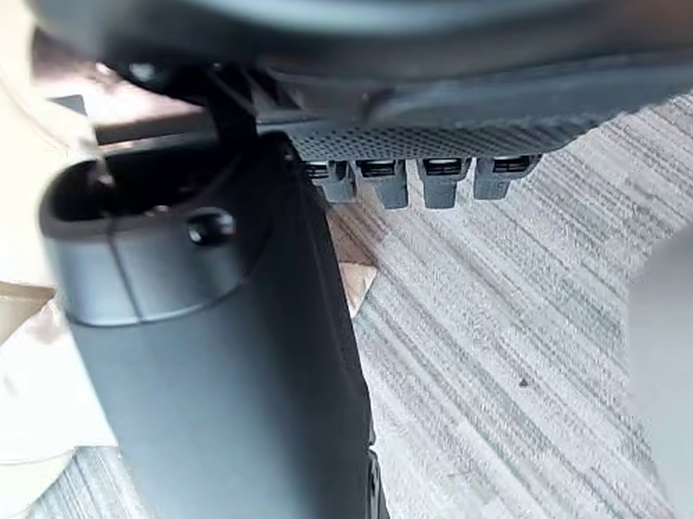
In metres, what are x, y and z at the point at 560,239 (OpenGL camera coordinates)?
(0.288, 0.027, -0.537)

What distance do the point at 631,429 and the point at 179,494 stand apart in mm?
582

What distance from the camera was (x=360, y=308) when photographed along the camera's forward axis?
66.5 centimetres

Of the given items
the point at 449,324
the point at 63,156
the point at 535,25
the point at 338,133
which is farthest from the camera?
the point at 449,324

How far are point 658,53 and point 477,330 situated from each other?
559 millimetres

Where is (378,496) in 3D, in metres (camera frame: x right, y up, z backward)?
(0.007, -0.051, -0.090)

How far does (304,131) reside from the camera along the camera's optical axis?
0.07m

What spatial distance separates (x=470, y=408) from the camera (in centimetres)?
56.9

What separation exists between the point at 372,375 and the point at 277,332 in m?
0.61

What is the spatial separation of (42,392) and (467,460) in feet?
1.68

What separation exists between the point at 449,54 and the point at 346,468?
6.5 cm

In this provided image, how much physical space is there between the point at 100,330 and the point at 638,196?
605 mm

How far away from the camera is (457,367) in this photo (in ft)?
1.91

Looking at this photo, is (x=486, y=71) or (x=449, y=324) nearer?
(x=486, y=71)

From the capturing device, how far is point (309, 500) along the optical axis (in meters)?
0.06

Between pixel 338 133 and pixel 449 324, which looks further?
pixel 449 324

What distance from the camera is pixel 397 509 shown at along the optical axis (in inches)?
23.63

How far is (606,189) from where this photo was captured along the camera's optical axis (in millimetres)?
518

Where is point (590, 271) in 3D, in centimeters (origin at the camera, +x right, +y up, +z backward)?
(31.8, -1.5, -51.5)

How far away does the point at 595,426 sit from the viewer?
0.49 metres

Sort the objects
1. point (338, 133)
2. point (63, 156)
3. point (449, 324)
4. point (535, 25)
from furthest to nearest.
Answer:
point (449, 324) → point (63, 156) → point (338, 133) → point (535, 25)

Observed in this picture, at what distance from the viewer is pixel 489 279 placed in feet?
1.89

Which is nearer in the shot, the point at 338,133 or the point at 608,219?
the point at 338,133
